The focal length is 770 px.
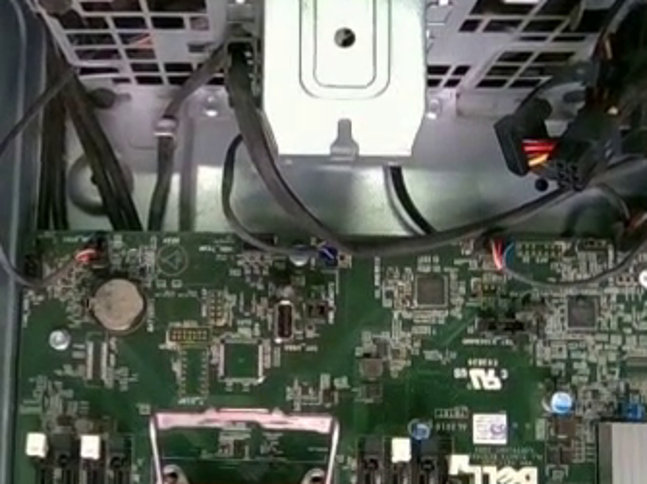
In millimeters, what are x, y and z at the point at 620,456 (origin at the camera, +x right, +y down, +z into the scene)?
(110, 80, 297)

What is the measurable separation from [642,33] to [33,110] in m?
0.207

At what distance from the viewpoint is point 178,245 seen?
301 millimetres

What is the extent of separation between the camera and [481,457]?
300mm

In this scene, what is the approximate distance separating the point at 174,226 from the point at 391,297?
0.307ft

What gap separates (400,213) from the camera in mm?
323

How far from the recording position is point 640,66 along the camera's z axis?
24.5 centimetres

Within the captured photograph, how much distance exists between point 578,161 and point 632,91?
0.030 meters

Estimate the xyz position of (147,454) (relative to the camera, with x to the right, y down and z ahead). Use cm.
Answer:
(-6.8, 8.2, 28.4)

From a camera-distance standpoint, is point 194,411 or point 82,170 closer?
point 194,411

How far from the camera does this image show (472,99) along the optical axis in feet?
1.096

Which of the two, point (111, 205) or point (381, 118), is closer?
point (381, 118)

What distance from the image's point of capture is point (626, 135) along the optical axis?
255 mm

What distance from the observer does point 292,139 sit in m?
0.229

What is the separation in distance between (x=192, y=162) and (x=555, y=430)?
18.0 centimetres

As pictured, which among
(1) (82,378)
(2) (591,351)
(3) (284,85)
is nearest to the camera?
(3) (284,85)

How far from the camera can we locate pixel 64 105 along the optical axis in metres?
0.316

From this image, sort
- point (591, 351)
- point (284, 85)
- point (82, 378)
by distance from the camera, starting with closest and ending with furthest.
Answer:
point (284, 85), point (82, 378), point (591, 351)

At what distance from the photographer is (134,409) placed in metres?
0.289

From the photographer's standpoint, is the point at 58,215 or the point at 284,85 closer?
the point at 284,85

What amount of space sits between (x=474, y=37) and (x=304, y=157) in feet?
0.284

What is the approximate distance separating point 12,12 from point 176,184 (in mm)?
93

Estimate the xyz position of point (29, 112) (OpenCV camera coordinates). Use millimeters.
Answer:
(-111, -49, 280)
